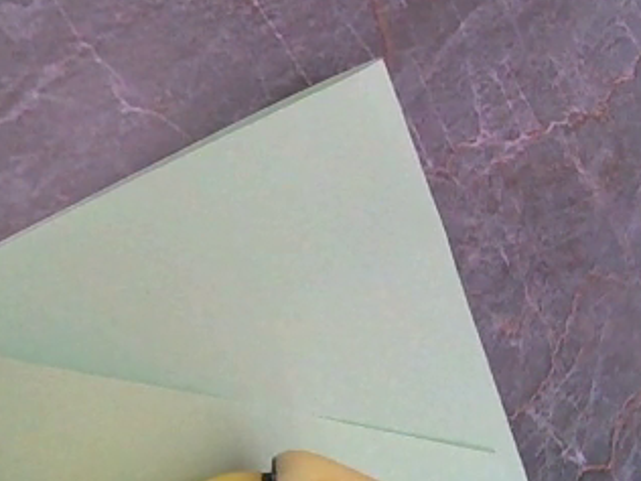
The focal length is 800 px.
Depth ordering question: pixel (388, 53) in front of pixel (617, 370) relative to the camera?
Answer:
Yes
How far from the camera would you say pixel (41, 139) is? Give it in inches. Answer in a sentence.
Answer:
The depth of pixel (41, 139) is 3.2 inches.
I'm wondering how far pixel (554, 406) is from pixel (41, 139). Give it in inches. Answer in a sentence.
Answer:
Going straight from pixel (41, 139) to pixel (554, 406) covers 3.7 inches.
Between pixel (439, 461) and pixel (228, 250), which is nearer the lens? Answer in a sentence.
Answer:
Of pixel (228, 250) and pixel (439, 461), the shallower in depth is pixel (228, 250).
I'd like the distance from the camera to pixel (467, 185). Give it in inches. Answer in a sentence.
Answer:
The camera sees pixel (467, 185) at a depth of 4.9 inches.
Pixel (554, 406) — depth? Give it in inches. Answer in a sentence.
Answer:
Seen from the camera, pixel (554, 406) lies at a depth of 5.4 inches.
